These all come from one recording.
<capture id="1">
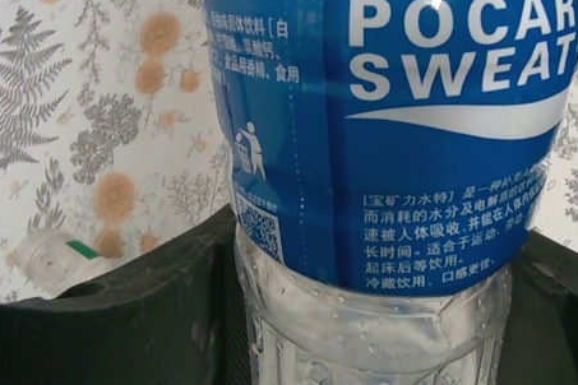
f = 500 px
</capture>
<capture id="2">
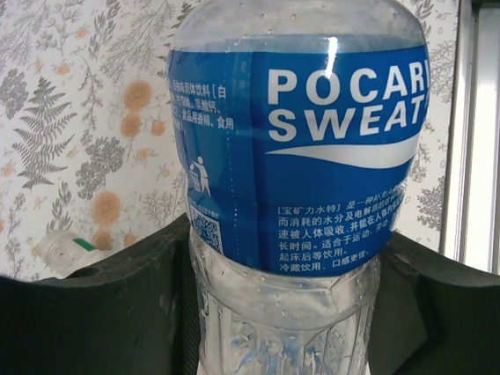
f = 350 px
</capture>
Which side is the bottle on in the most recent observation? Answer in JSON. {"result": "left"}
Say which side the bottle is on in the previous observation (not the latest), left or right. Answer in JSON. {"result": "left"}
